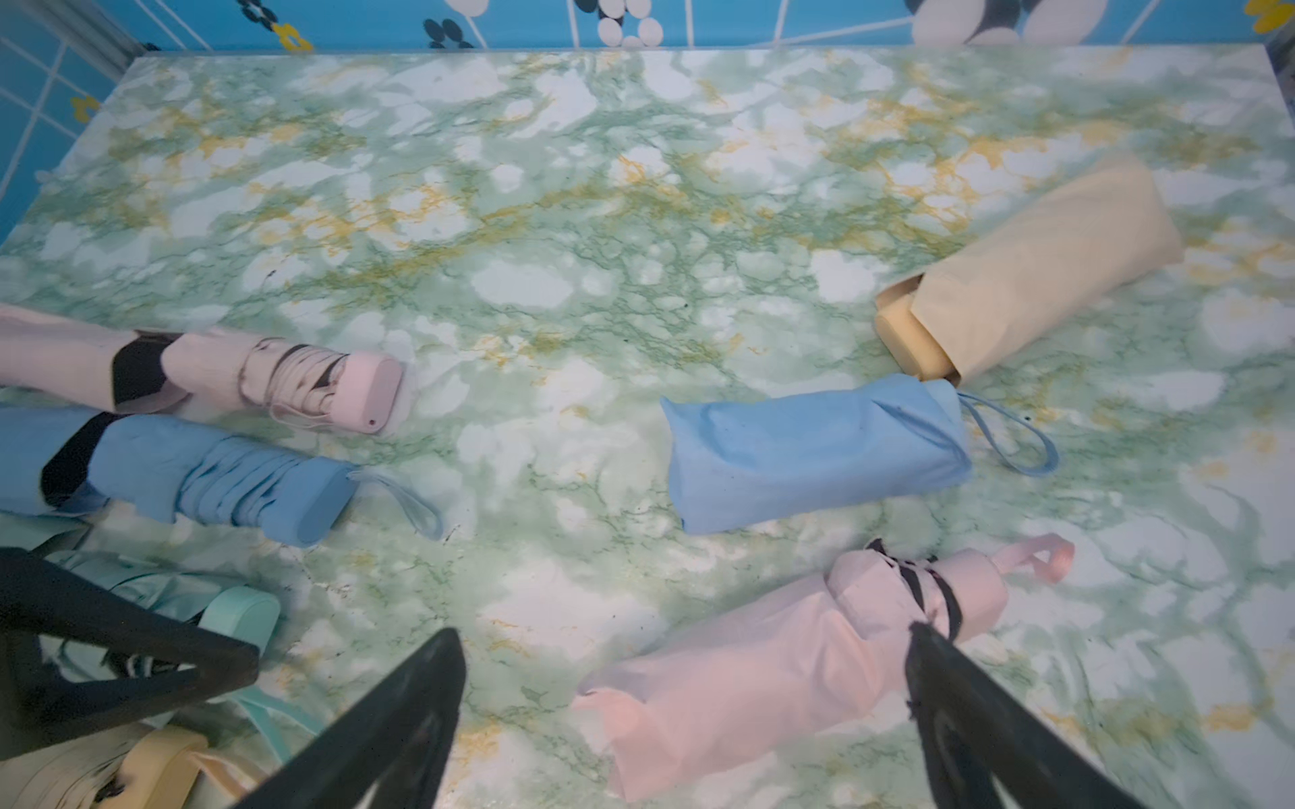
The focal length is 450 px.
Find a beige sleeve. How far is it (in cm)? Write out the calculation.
Position in the image: (1038, 265)
Edge pixels: (930, 332), (1162, 197)
Apparent size = √((1162 - 930)² + (332 - 197)²) = 268 px
True size ≈ 16.4 cm
Distance = focal length · true size / apparent size = 450 · 16.4 / 268 = 27.5 cm
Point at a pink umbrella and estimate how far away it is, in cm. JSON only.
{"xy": [279, 379], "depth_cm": 30.2}
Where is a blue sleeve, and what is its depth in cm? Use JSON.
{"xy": [813, 456], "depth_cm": 24.1}
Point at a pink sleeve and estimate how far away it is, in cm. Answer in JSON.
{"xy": [757, 678], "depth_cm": 20.4}
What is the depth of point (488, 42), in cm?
47.3
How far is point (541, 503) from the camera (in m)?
0.291
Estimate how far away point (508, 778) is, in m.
0.242
